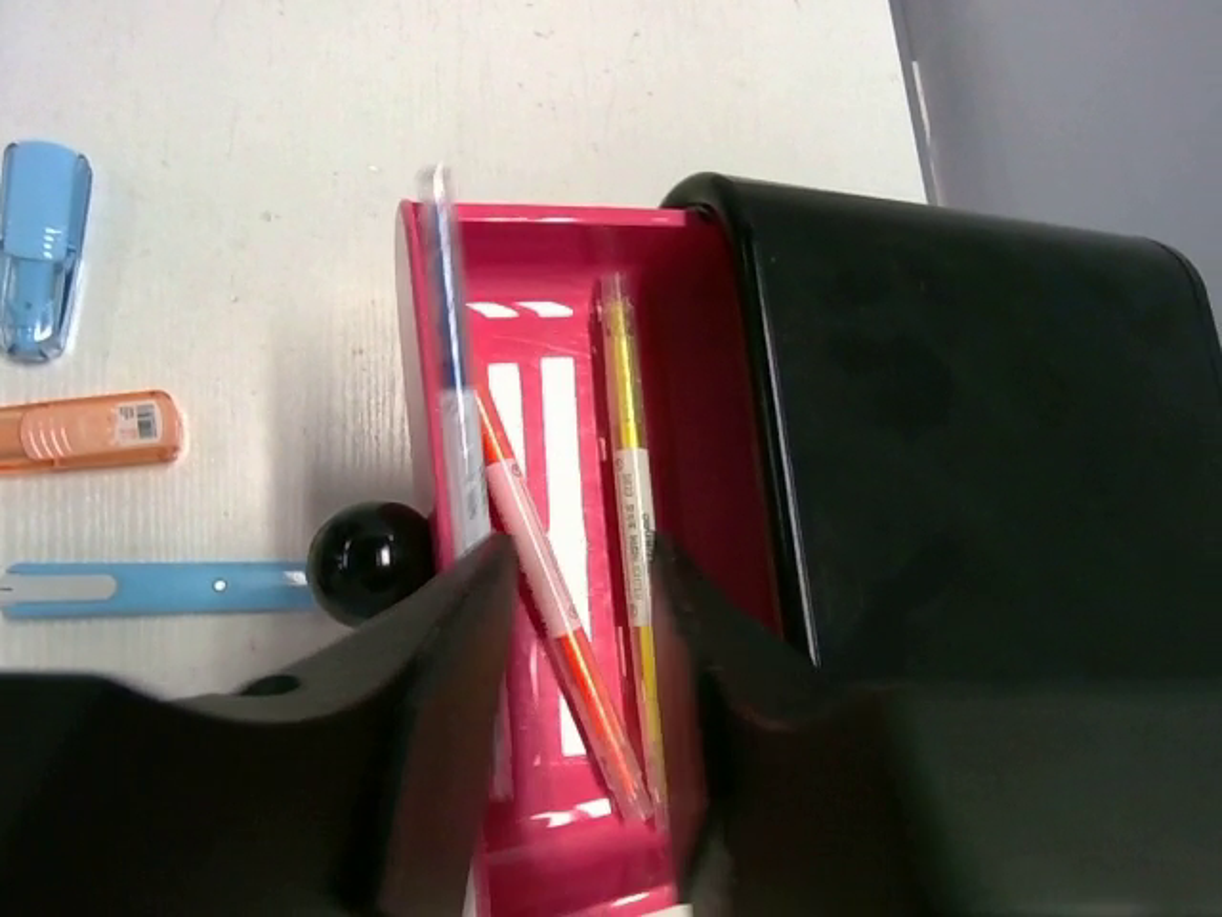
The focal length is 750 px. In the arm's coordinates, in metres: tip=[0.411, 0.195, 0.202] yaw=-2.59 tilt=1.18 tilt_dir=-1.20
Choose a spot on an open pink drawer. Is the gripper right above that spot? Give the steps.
Open pink drawer: at (556, 216)
Going straight down, the gripper lands at: (419, 609)
Error right in the picture ≈ 0.001 m
Error up in the picture ≈ 0.092 m
Picture right, in the arm's axes = (cos(yaw), sin(yaw)) = (cos(-2.59), sin(-2.59)) = (-0.852, -0.524)
Picture up, in the arm's axes = (-sin(yaw), cos(yaw)) = (0.524, -0.852)
Move = error right · picture right + error up · picture up = 0.001 · (-0.852, -0.524) + 0.092 · (0.524, -0.852) = (0.047, -0.079) m
New position = tip + move = (0.411, 0.195) + (0.047, -0.079) = (0.458, 0.116) m
Length of the move = √(0.047² + (-0.079)²) = 0.092 m
Lined up (within 0.02 m)? 0.092 ≥ 0.02, so no
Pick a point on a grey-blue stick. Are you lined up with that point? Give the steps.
Grey-blue stick: at (451, 363)
Going straight down, the gripper lands at: (419, 609)
Error right in the picture ≈ -0.024 m (as if seen from straight overhead; perspective puts the point's pixel right of the landing spot)
Error up in the picture ≈ 0.044 m
Picture right, in the arm's axes = (cos(yaw), sin(yaw)) = (cos(-2.59), sin(-2.59)) = (-0.852, -0.524)
Picture up, in the arm's axes = (-sin(yaw), cos(yaw)) = (0.524, -0.852)
Move = error right · picture right + error up · picture up = -0.024 · (-0.852, -0.524) + 0.044 · (0.524, -0.852) = (0.044, -0.025) m
New position = tip + move = (0.411, 0.195) + (0.044, -0.025) = (0.455, 0.170) m
Length of the move = √(0.044² + (-0.025)²) = 0.051 m
Lined up (within 0.02 m)? 0.051 ≥ 0.02, so no
